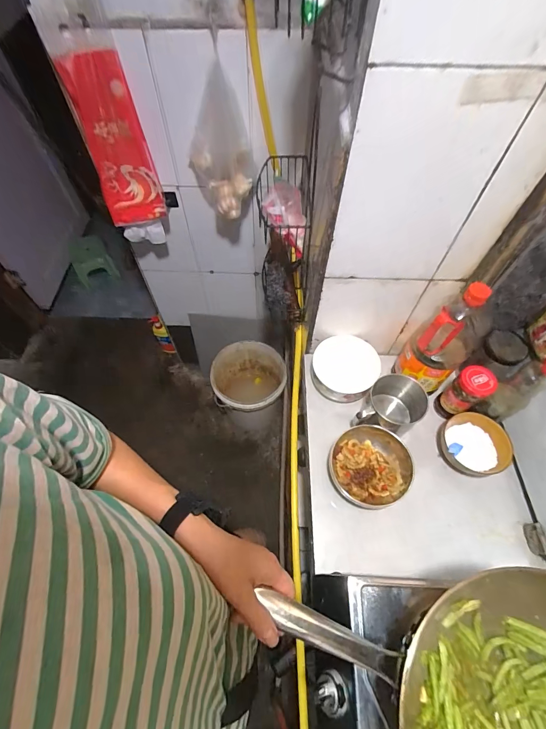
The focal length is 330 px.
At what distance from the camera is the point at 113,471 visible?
0.356 m

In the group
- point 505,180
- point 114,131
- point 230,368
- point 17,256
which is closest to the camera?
point 505,180

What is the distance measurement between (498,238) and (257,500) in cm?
119.2

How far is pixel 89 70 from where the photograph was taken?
2.244 ft

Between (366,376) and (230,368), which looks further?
(230,368)

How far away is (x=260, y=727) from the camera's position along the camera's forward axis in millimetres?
983

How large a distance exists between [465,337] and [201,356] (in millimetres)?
1160

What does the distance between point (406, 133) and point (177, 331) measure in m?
1.196

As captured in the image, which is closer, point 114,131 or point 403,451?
point 403,451

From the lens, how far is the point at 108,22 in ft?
2.122

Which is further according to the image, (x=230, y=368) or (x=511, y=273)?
(x=230, y=368)

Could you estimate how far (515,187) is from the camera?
0.494m

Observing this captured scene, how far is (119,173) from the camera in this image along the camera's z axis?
800mm

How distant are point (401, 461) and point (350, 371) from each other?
21.5cm

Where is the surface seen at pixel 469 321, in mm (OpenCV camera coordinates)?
(367, -76, 631)

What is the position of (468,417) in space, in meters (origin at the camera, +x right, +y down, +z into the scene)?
(0.406, 0.115, 0.688)

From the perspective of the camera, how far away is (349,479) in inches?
25.61

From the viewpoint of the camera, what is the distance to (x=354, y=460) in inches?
25.90

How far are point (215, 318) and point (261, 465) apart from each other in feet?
2.139

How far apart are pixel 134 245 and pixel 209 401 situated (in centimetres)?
74.0

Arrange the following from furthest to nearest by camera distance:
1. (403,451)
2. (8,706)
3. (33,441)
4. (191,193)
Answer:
(191,193), (403,451), (33,441), (8,706)

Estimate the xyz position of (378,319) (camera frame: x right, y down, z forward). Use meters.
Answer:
(0.231, -0.093, 0.733)

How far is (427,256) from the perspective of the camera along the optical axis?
1.952 feet
